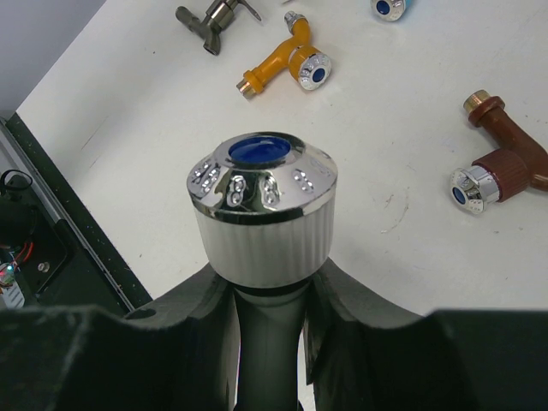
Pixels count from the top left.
Estimate the real-world distance between pixel (200, 138) and pixel (75, 69). In millimeters, please. A rough figure will do.
=> About 312 mm apart.
So how far away from us is pixel (160, 150) in this picture? In millimeters, please. A rough figure will do.
=> Maybe 419 mm.
Which is the more faraway one, pixel (75, 69) or pixel (151, 317)?
=> My answer is pixel (75, 69).
Please determine whether pixel (200, 138) is closer to the camera than pixel (415, 231). (Y/N)
=> N
Give me the range from the camera to pixel (114, 311). In millimeters, please. A rough figure will do.
=> Its depth is about 369 mm.
